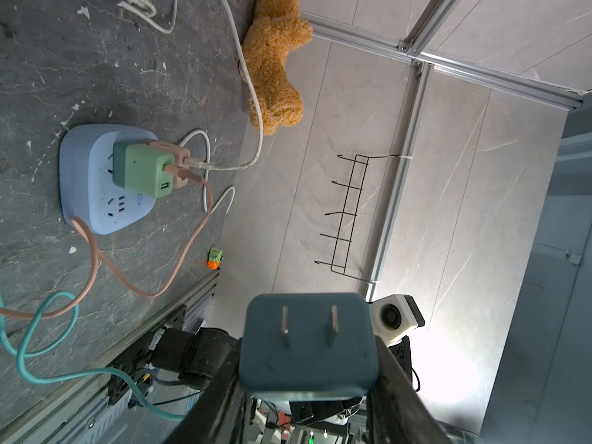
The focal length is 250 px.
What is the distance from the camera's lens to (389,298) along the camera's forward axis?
238mm

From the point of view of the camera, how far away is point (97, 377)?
356 millimetres

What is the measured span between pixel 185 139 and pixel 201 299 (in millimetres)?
435

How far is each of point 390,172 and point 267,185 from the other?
377 mm

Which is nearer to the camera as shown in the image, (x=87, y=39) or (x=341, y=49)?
(x=87, y=39)

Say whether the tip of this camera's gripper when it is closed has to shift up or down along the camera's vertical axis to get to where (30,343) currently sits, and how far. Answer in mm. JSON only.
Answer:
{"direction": "down", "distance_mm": 57}

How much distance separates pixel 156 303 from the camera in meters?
0.461

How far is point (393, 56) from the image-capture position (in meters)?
0.703

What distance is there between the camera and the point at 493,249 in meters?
0.731

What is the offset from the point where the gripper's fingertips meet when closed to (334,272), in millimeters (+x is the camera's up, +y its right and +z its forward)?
(-98, 117, 676)

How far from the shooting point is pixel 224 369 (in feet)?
0.273

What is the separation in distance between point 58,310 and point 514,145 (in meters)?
1.043

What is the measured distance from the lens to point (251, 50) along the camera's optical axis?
0.503m

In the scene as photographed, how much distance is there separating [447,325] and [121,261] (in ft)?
2.797

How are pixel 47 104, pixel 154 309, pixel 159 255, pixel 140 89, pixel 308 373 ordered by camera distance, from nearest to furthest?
pixel 308 373 < pixel 47 104 < pixel 140 89 < pixel 159 255 < pixel 154 309

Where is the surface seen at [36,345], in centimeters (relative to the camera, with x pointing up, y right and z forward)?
(-10.9, -24.4, 25.2)

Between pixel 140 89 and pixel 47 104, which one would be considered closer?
pixel 47 104

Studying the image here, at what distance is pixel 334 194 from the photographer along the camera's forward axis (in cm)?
75.7

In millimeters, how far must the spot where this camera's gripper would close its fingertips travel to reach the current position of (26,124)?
254

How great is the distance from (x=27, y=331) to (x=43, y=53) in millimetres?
216

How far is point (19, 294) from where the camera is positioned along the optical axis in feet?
0.734

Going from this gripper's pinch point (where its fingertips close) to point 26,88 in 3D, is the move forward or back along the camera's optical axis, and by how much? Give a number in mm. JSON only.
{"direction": "forward", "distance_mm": 90}

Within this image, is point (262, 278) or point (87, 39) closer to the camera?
point (87, 39)

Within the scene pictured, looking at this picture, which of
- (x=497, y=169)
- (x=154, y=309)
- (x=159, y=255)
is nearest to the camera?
(x=159, y=255)

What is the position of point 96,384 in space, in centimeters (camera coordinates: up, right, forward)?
(-20.3, -26.6, 35.7)

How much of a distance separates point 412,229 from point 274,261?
43.6 cm

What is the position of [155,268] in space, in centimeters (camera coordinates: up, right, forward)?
(-7.0, -23.0, 42.5)
